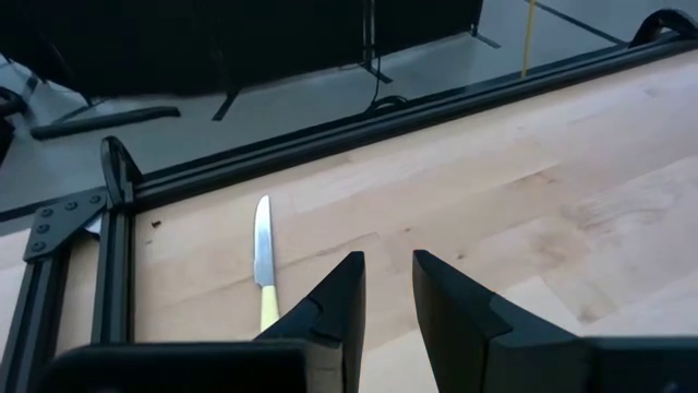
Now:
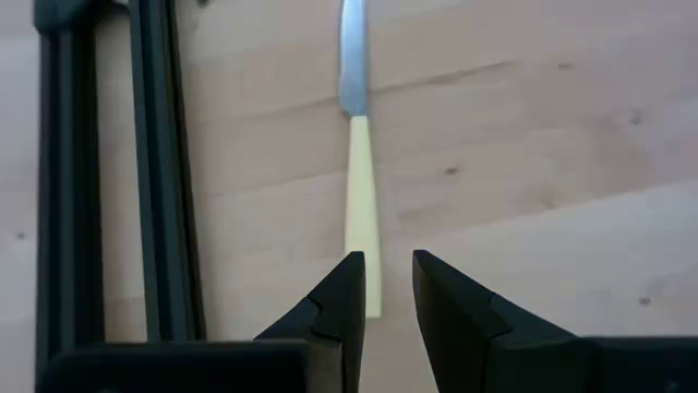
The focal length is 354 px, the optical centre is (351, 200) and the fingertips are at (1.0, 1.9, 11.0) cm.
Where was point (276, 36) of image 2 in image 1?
[208, 240]
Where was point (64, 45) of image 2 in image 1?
[45, 268]
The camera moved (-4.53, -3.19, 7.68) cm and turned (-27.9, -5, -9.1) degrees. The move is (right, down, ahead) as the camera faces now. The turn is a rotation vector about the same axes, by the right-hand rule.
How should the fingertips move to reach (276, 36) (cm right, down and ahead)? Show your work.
In image 1: (208, 240)
Lens distortion: small
Without the rotation = (208, 240) rotated by (27.9, 5, 9.1) degrees = (243, 40)
Disparity in x = 243 − 276 = -33 px
Pixels from centre = 243 − 351 = -108 px
Depth = (focal length × move right − pixels from centre × move ahead) / disparity = (354 × (-4.53) − (-108) × 7.68) / (-33) = (-1603.62 − (-829.44)) / (-33) = -774.18 / (-33) = 23.5 cm
Right of the camera = (x − centre x) × depth / focal length = (276 − 351) × 23.5 / 354 = -5.0 cm
Down from the camera = (y − centre y) × depth / focal length = (36 − 200) × 23.5 / 354 = -10.9 cm
Offset = (right, down, depth) − fingertips = (-5.0, -10.9, 23.5) − (1.0, 1.9, 11.0) = (-6.0, -12.8, 12.5) cm
Between the fingers? no
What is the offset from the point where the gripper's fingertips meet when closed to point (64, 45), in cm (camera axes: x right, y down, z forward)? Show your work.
In image 1: (45, 268)
Lens distortion: small, but the point shifts too little to triangulate reliably
Depth by eye ≈ 21.4 cm
Right of the camera ≈ -17.6 cm
Down from the camera ≈ -9.5 cm
Offset = (right, down, depth) − fingertips = (-17.6, -9.5, 21.4) − (1.0, 1.9, 11.0) = (-18.6, -11.4, 10.4) cm
Between the fingers? no
